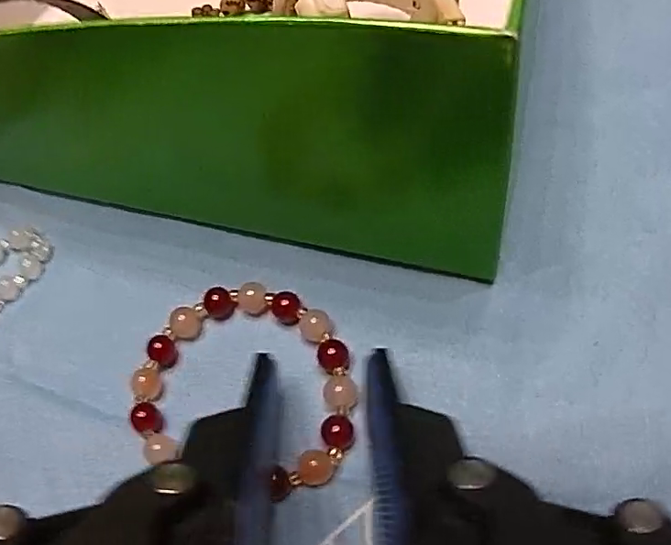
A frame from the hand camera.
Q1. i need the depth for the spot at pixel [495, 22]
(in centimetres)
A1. ~20.0 cm

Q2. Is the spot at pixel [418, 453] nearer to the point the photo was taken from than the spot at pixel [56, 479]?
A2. yep

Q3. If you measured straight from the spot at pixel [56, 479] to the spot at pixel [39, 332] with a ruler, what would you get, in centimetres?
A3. ~4.8 cm

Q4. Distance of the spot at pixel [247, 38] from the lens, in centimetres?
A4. ~9.8 cm

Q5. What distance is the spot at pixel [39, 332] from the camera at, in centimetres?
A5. ~15.4 cm

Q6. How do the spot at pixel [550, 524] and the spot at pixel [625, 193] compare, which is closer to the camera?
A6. the spot at pixel [550, 524]

